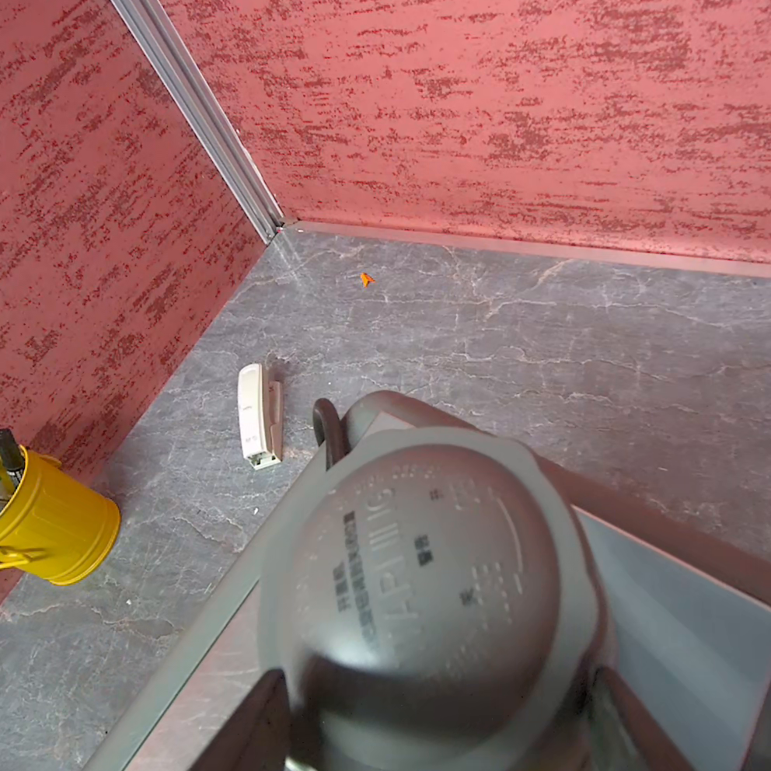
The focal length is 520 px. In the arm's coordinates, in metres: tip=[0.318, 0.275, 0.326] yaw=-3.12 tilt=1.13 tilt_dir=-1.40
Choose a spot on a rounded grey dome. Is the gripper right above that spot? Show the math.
Rounded grey dome: at (423, 596)
Where the gripper would land: (435, 705)
Error right in the image ≈ 0.003 m
Error up in the image ≈ 0.012 m
Image right, in the arm's axes = (cos(yaw), sin(yaw)) = (cos(-3.12), sin(-3.12)) = (-1.000, -0.022)
Image up, in the arm's axes = (-sin(yaw), cos(yaw)) = (0.022, -1.000)
Move = error right × image right + error up × image up = 0.003 × (-1.000, -0.022) + 0.012 × (0.022, -1.000) = (-0.003, -0.012) m
Goal = tip + move = (0.318, 0.275) + (-0.003, -0.012) = (0.315, 0.263) m
Length of the move = √((-0.003)² + (-0.012)²) = 0.012 m
Lined up (within 0.02 m)? 0.012 < 0.02, so yes
